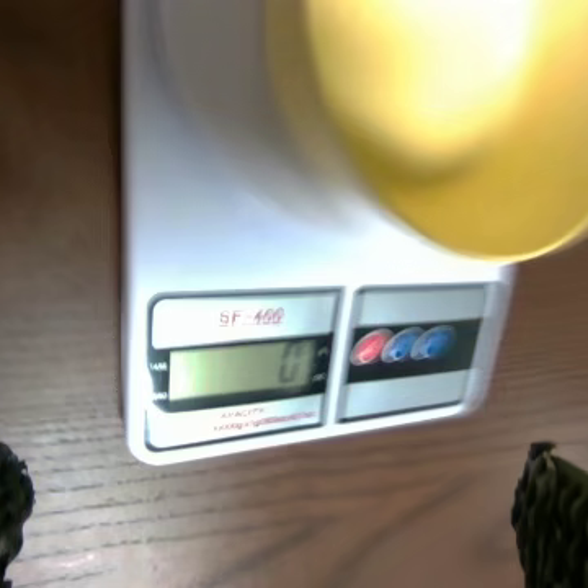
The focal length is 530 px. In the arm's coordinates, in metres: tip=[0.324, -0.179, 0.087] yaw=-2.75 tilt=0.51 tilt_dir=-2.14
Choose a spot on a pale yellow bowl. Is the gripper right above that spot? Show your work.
Pale yellow bowl: at (505, 165)
Going straight down, the gripper lands at: (169, 359)
Gap right in the image ≈ 0.102 m
Gap up in the image ≈ 0.063 m
Image right, in the arm's axes = (cos(yaw), sin(yaw)) = (cos(-2.75), sin(-2.75)) = (-0.924, -0.382)
Image up, in the arm's axes = (-sin(yaw), cos(yaw)) = (0.382, -0.924)
Move = gap right × image right + gap up × image up = 0.102 × (-0.924, -0.382) + 0.063 × (0.382, -0.924) = (-0.070, -0.097) m
Target = tip + move = (0.324, -0.179) + (-0.070, -0.097) = (0.254, -0.276) m
Distance to move = √((-0.070)² + (-0.097)²) = 0.120 m
Lined up (within 0.02 m)? 0.120 ≥ 0.02, so no
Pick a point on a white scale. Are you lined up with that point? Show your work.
White scale: at (312, 325)
Going straight down, the gripper lands at: (169, 359)
Gap right in the image ≈ 0.051 m
Gap up in the image ≈ 0.007 m
Image right, in the arm's axes = (cos(yaw), sin(yaw)) = (cos(-2.75), sin(-2.75)) = (-0.924, -0.382)
Image up, in the arm's axes = (-sin(yaw), cos(yaw)) = (0.382, -0.924)
Move = gap right × image right + gap up × image up = 0.051 × (-0.924, -0.382) + 0.007 × (0.382, -0.924) = (-0.044, -0.026) m
Target = tip + move = (0.324, -0.179) + (-0.044, -0.026) = (0.280, -0.205) m
Distance to move = √((-0.044)² + (-0.026)²) = 0.051 m
Lined up (within 0.02 m)? 0.051 ≥ 0.02, so no
